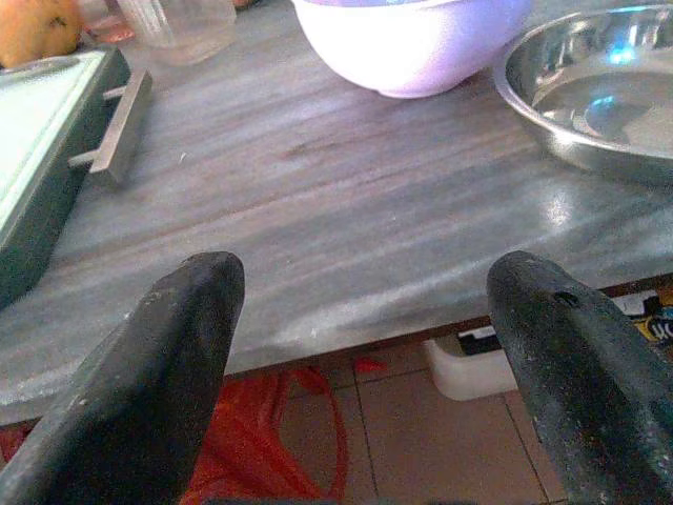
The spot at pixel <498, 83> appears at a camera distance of 7.4 in.
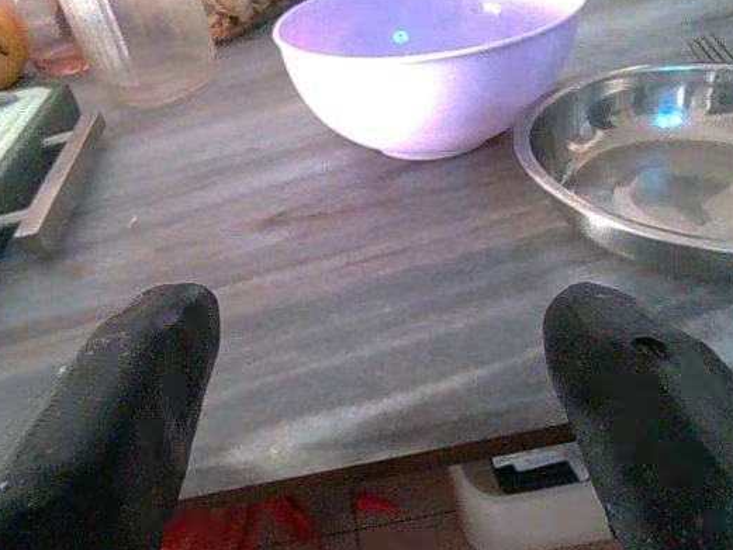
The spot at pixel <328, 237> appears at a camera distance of 9.0 in.
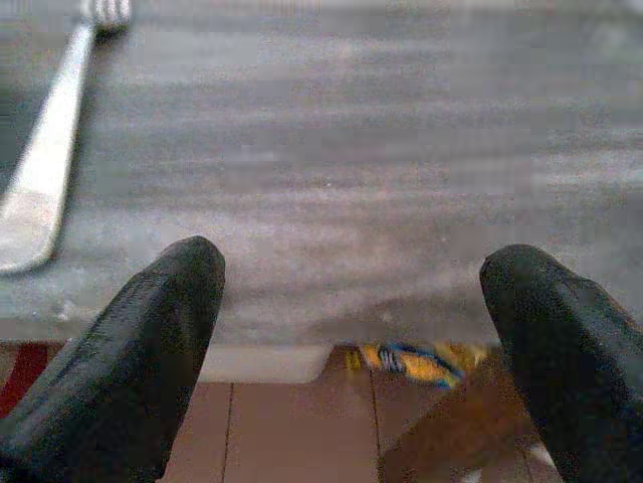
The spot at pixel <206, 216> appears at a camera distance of 4.6 in.
